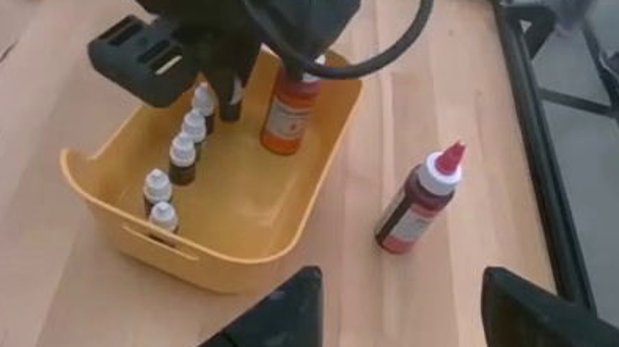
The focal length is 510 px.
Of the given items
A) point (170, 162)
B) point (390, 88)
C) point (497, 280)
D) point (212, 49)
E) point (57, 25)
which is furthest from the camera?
point (390, 88)

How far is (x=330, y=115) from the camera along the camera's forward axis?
16.31 inches

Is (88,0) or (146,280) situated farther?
(88,0)

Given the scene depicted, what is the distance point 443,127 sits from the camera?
51.2 centimetres

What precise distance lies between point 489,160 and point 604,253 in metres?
1.376

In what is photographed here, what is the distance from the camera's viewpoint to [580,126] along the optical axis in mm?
1974

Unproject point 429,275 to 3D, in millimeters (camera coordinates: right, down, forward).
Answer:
(97, 82, 403)

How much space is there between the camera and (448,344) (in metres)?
0.371

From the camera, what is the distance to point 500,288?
9.0 centimetres

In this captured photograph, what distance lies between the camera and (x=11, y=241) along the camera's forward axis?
34.1 cm

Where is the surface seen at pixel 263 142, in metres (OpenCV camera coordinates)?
(-0.037, -0.025, 0.427)

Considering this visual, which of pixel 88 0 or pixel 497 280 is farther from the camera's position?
pixel 88 0

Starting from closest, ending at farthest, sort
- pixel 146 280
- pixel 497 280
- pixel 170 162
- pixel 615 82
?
pixel 497 280
pixel 146 280
pixel 170 162
pixel 615 82

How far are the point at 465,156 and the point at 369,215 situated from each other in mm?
137

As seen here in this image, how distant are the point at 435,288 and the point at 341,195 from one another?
0.356 feet

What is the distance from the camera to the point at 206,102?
1.315 feet

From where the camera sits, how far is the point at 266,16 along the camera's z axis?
27.5 cm

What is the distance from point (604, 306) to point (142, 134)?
1.553 m

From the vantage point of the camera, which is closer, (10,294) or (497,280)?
(497,280)

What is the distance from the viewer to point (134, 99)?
43.5 cm

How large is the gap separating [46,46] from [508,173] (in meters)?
0.431

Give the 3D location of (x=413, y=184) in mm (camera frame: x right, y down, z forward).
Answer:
(74, 8, 356)

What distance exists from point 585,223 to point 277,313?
1.843 m
